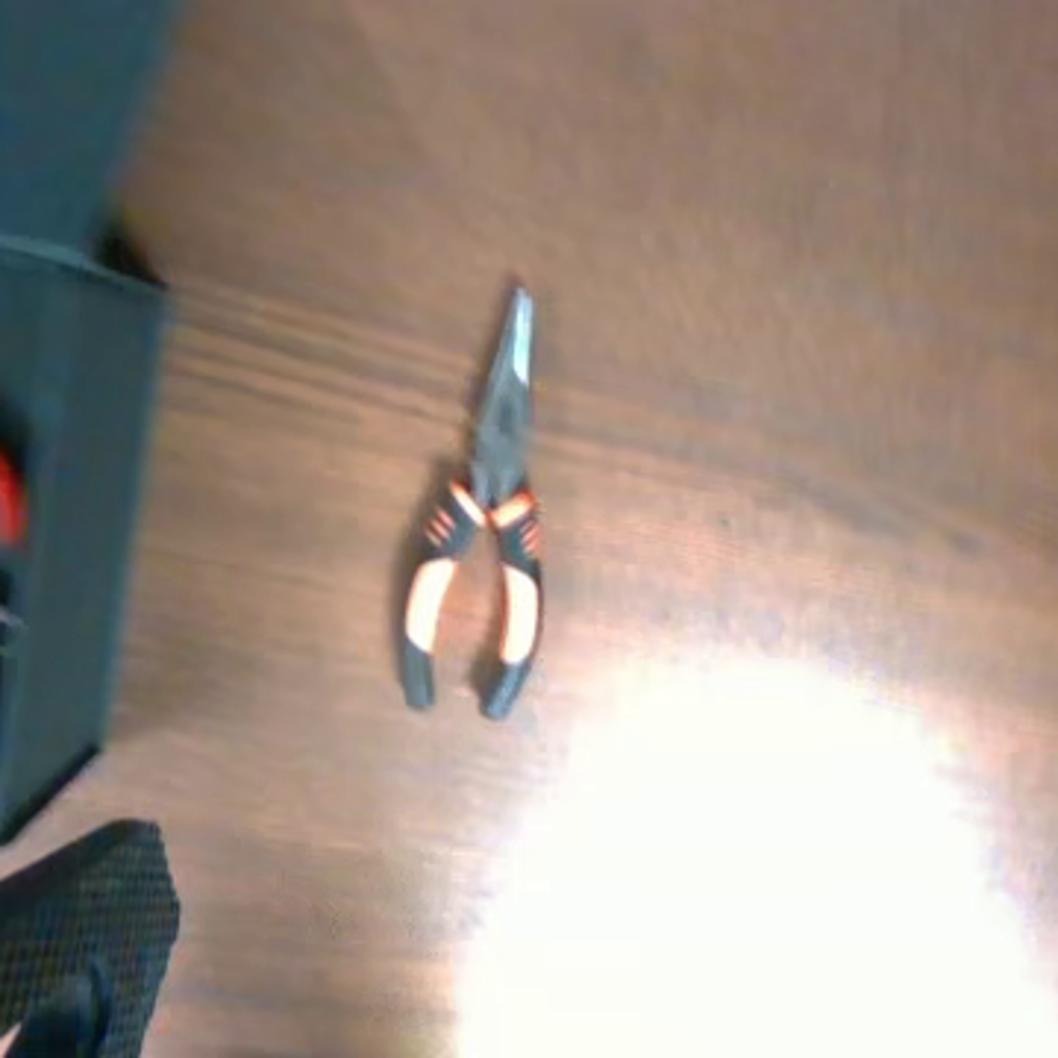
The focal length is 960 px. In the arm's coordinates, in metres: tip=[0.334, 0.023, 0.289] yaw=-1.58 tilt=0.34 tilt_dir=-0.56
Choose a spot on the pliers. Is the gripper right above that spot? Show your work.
Pliers: at (495, 498)
Spot straight below the gripper: (504, 512)
Gap right in the image ~ -0.004 m
Gap up in the image ~ 0.006 m
Image right, in the arm's axes = (cos(yaw), sin(yaw)) = (cos(-1.58), sin(-1.58)) = (-0.009, -1.000)
Image up, in the arm's axes = (-sin(yaw), cos(yaw)) = (1.000, -0.009)
Move = gap right * image right + gap up * image up = -0.004 * (-0.009, -1.000) + 0.006 * (1.000, -0.009) = (0.006, 0.004) m
New position = tip + move = (0.334, 0.023) + (0.006, 0.004) = (0.340, 0.027) m
Length of the move = sqrt(0.006**2 + 0.004**2) = 0.007 m
Lined up (within 0.02 m)? 0.007 < 0.02, so yes
